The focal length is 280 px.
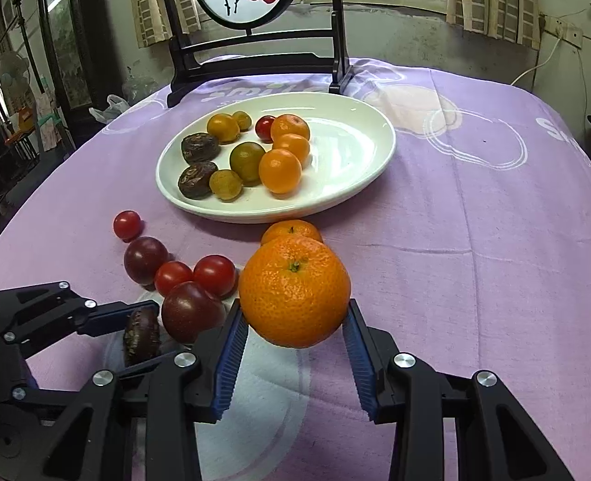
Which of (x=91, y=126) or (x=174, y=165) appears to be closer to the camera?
(x=174, y=165)

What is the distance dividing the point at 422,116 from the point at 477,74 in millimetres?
806

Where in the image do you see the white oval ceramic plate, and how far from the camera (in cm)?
(354, 160), 27.9 cm

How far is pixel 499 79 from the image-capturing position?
0.735m

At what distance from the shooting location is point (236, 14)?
0.400 m

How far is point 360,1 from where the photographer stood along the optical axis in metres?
0.735

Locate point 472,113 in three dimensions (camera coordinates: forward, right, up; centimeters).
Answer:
(33.2, 26.3, 18.7)

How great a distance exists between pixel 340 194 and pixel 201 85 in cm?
53.7

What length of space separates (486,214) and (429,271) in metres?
0.094

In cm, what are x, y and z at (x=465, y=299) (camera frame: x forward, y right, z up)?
(17.4, 12.1, -4.2)

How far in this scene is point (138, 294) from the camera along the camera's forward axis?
0.208 metres

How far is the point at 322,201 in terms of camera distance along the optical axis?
7.87 inches

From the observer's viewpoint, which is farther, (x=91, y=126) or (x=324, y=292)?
(x=91, y=126)

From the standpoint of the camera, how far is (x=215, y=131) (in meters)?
0.319

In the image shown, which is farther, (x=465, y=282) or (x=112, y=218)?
(x=112, y=218)

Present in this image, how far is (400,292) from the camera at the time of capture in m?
0.187

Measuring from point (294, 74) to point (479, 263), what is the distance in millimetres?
487

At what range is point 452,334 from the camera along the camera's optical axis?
159mm
